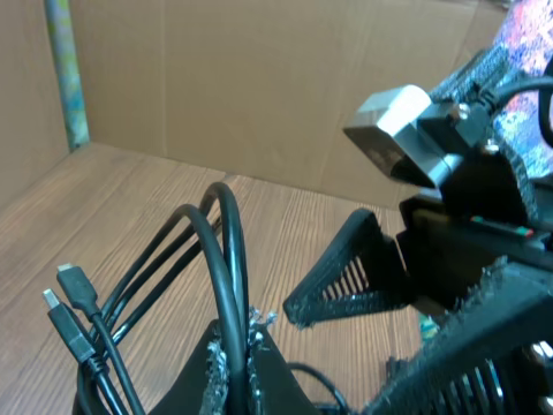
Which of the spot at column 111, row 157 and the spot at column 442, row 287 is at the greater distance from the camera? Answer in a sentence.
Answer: Of the two, the spot at column 111, row 157 and the spot at column 442, row 287, the farther is the spot at column 111, row 157.
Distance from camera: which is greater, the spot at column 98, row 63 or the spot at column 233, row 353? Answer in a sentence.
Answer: Looking at the spot at column 98, row 63 and the spot at column 233, row 353, the one further back is the spot at column 98, row 63.
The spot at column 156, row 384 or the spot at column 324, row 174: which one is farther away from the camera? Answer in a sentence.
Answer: Checking the spot at column 156, row 384 against the spot at column 324, row 174, the farther from the camera turns out to be the spot at column 324, row 174.
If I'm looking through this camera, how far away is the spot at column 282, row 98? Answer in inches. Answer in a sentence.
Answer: The range from the camera to the spot at column 282, row 98 is 30.4in.
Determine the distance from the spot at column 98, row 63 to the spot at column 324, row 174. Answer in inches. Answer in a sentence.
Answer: The Euclidean distance from the spot at column 98, row 63 to the spot at column 324, row 174 measures 22.1in.
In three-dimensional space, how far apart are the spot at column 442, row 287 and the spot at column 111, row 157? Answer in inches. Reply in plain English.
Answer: Straight-line distance, the spot at column 442, row 287 to the spot at column 111, row 157: 33.8in.
